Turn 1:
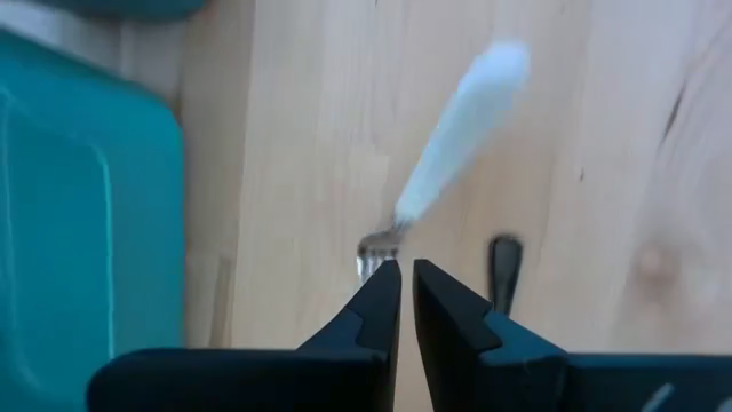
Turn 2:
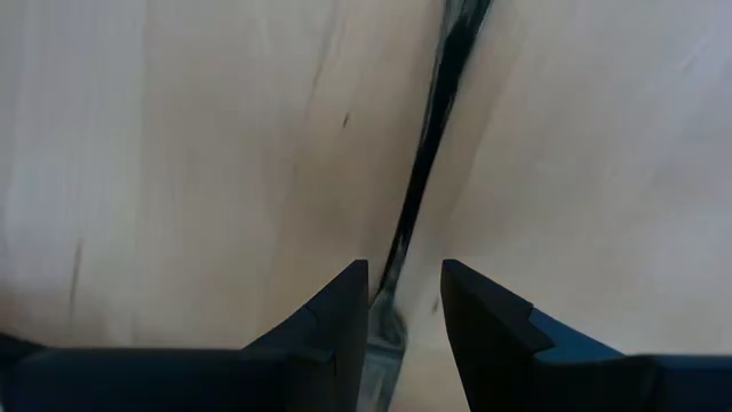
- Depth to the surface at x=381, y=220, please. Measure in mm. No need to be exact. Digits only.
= 113
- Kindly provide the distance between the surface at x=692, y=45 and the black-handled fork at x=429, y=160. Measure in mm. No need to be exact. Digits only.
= 68
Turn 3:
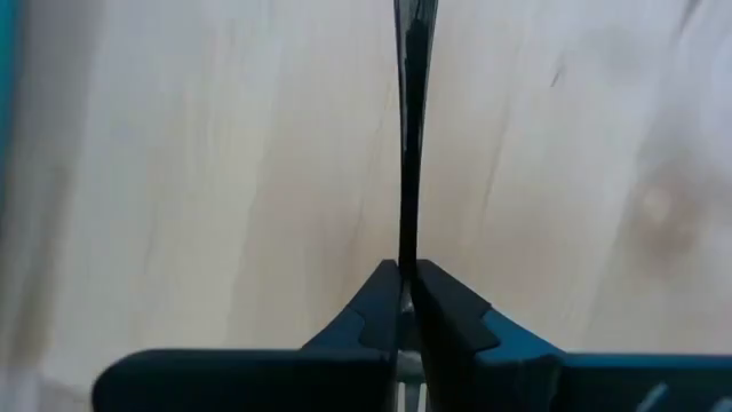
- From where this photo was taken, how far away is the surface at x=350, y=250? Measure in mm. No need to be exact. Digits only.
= 151
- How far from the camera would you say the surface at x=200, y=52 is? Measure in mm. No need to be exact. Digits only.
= 157
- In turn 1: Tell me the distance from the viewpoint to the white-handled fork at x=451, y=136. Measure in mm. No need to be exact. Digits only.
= 211
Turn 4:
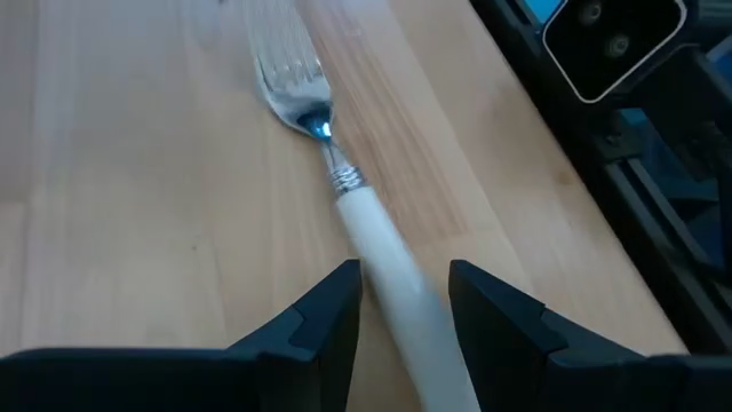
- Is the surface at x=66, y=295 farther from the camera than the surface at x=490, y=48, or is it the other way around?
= surface at x=490, y=48
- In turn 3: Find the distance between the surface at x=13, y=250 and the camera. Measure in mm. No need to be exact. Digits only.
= 178
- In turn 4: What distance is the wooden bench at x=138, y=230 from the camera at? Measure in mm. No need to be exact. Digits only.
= 104
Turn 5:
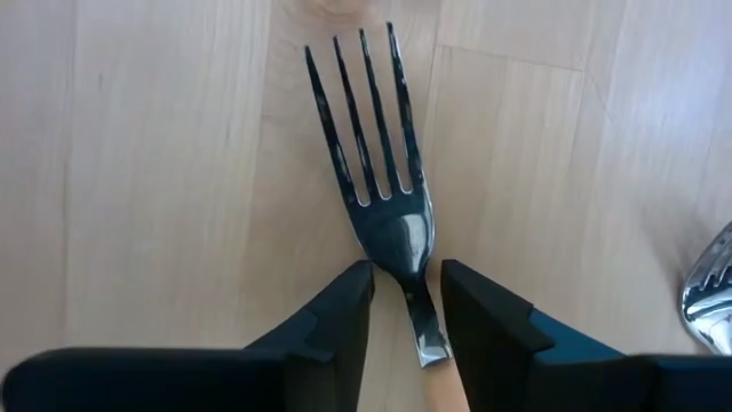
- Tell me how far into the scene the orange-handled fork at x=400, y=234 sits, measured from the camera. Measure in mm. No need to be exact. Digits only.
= 100
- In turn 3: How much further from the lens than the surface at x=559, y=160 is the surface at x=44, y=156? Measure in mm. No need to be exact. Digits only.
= 37
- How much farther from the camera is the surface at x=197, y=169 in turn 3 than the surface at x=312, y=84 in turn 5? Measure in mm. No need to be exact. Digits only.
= 64
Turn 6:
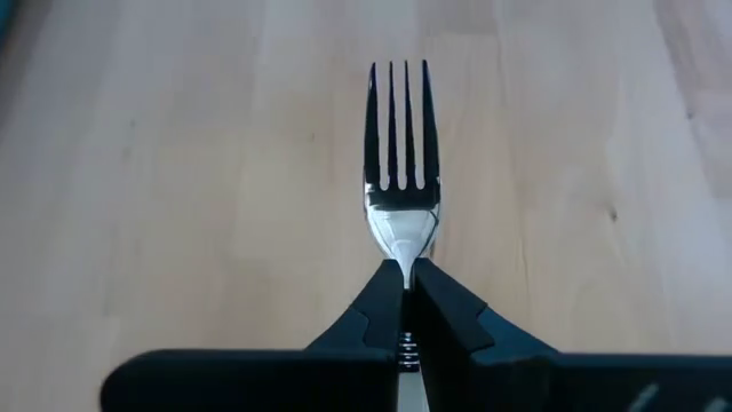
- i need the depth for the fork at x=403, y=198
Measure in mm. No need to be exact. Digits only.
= 107
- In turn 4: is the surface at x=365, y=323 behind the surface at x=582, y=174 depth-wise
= no
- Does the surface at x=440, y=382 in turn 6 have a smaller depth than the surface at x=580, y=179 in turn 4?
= yes
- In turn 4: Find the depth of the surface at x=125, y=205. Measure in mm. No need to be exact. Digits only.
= 106
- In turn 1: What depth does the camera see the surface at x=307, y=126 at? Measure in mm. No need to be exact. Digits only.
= 225
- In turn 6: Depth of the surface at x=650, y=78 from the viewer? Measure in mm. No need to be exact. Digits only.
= 202
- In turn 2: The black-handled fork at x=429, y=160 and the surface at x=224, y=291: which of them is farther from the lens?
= surface at x=224, y=291
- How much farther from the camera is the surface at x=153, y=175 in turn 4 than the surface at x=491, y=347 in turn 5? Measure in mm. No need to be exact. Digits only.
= 40
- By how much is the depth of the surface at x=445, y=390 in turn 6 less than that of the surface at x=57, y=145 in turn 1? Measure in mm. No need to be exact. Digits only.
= 187
